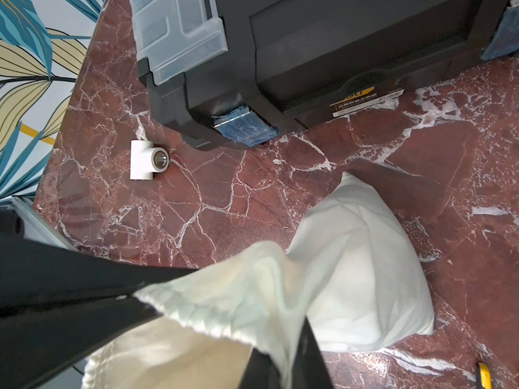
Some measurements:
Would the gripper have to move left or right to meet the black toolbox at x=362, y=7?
right
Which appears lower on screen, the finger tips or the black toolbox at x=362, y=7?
the finger tips
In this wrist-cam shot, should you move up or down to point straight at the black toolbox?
up
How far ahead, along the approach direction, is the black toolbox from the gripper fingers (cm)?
16.2 cm
